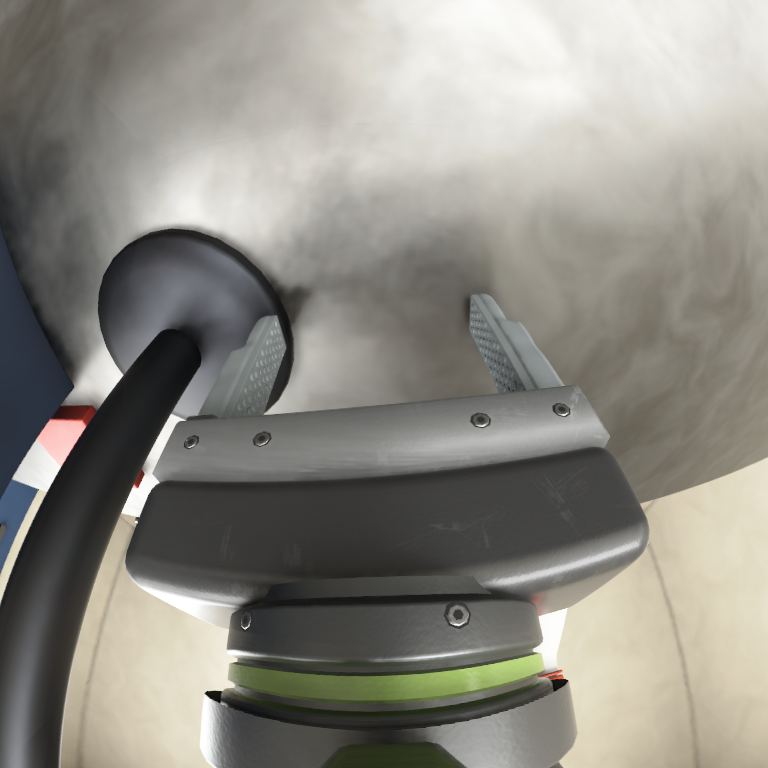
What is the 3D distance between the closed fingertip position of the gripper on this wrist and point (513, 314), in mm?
74

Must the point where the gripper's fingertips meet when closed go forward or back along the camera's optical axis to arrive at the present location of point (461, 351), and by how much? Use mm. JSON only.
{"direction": "forward", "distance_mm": 21}

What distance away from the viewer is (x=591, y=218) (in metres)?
0.13

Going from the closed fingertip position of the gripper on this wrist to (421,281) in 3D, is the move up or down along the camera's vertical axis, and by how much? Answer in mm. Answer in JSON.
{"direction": "up", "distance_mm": 18}

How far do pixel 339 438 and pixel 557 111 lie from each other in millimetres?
158

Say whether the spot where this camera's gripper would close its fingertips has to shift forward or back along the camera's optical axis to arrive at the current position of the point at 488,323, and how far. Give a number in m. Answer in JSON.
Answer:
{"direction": "back", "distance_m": 0.030}

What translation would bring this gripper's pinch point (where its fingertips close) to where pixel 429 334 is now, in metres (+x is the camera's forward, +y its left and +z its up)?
(0.014, -0.029, -0.005)

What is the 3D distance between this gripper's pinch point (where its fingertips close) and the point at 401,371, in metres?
0.04

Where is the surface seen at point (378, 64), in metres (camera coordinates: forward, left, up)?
(0.089, 0.002, 0.127)

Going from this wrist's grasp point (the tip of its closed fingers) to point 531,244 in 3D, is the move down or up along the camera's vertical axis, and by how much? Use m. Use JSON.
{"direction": "up", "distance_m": 0.036}

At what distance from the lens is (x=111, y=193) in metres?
0.11

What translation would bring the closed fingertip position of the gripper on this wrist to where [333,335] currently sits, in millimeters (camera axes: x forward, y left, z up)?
(14, 22, -5)

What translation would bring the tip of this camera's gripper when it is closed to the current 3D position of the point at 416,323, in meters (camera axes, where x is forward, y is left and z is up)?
(0.009, -0.021, 0.000)

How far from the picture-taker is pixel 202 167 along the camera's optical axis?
11.4 centimetres

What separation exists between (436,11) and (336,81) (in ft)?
0.18

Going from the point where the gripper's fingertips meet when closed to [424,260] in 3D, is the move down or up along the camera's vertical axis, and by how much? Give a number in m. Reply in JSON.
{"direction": "up", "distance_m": 0.027}

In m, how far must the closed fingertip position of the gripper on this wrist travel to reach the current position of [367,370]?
0.04

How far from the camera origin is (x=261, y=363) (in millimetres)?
131

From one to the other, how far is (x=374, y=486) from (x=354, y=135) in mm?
132

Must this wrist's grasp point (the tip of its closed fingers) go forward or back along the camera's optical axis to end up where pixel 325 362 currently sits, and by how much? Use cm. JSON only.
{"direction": "forward", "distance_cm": 2.6}
